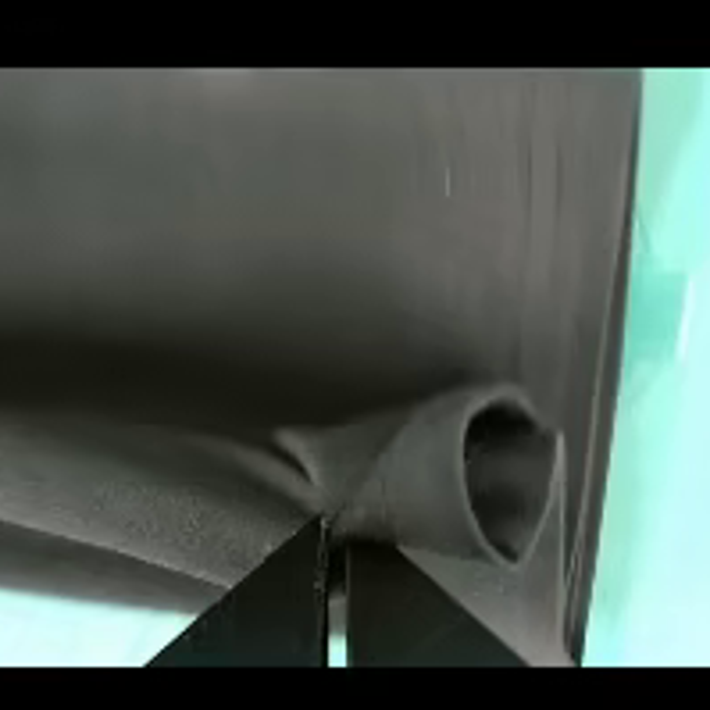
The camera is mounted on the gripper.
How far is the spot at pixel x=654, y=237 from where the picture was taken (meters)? About 0.232 meters.
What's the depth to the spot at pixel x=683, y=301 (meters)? About 0.236 meters.
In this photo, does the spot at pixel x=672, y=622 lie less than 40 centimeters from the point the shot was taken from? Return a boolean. True
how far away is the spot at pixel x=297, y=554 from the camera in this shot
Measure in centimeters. About 14.0 centimeters.
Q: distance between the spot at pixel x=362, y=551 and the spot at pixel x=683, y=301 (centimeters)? About 13.7 centimeters.
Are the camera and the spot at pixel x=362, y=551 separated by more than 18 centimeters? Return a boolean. False
